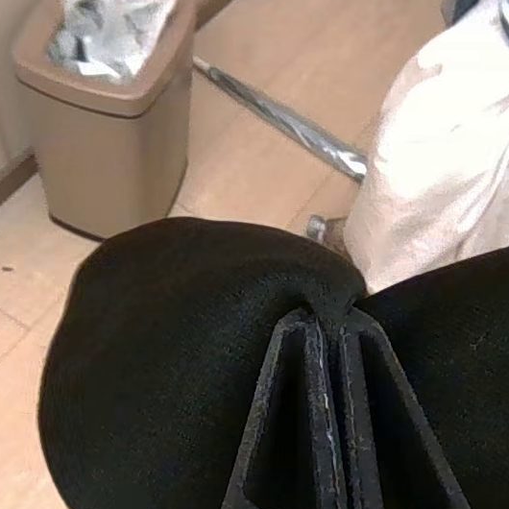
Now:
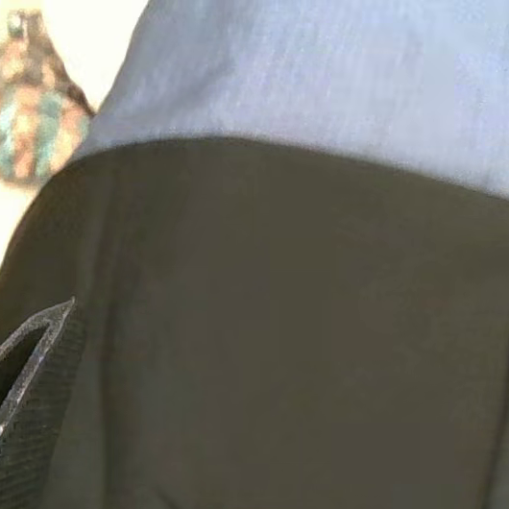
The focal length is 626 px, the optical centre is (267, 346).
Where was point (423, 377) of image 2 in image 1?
out of view
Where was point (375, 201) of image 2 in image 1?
out of view
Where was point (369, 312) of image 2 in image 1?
out of view
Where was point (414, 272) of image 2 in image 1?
out of view
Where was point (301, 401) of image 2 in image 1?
out of view
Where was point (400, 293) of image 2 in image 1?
out of view
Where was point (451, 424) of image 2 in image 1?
out of view
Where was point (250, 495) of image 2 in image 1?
out of view
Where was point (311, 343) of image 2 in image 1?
out of view
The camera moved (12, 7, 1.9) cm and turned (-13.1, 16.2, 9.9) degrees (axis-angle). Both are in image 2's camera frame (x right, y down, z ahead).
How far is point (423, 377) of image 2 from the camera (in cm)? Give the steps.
Match in image 1: out of view, so can't triangulate
Depth by eye: about 24.8 cm
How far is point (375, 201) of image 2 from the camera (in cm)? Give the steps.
Match in image 1: out of view, so can't triangulate
Depth by eye: about 27.5 cm
